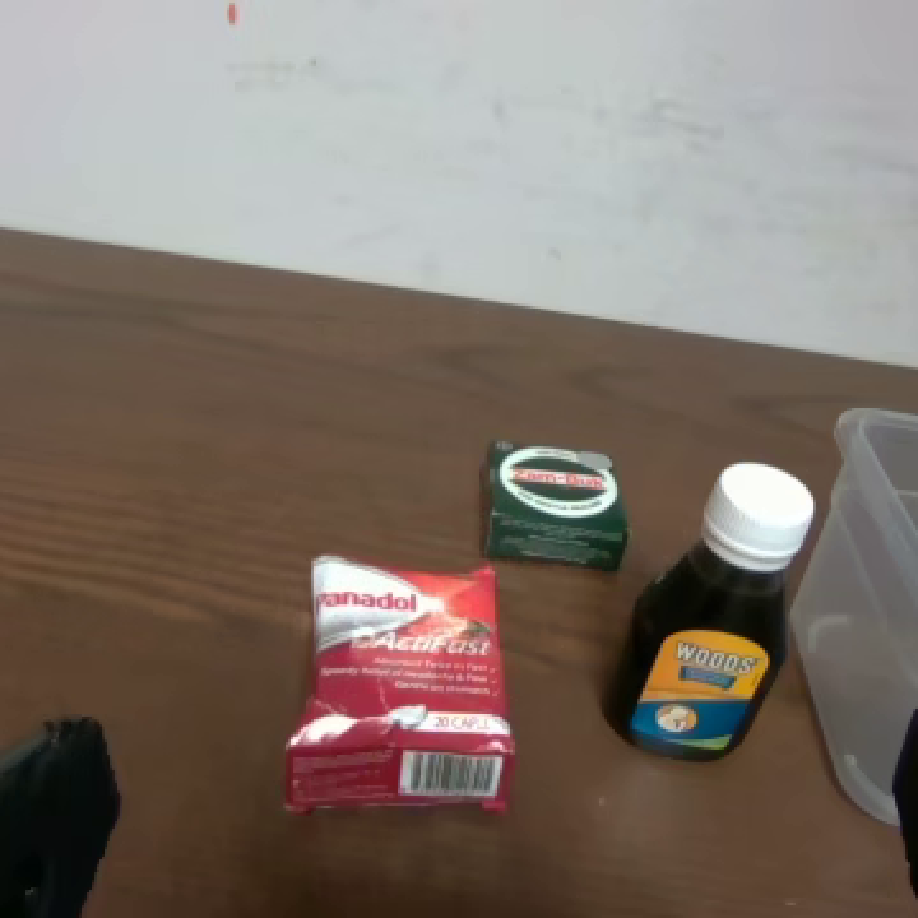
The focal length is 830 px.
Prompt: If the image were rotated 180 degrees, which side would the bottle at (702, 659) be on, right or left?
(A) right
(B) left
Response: B

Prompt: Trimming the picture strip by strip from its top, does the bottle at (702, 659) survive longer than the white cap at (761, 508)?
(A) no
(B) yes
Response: B

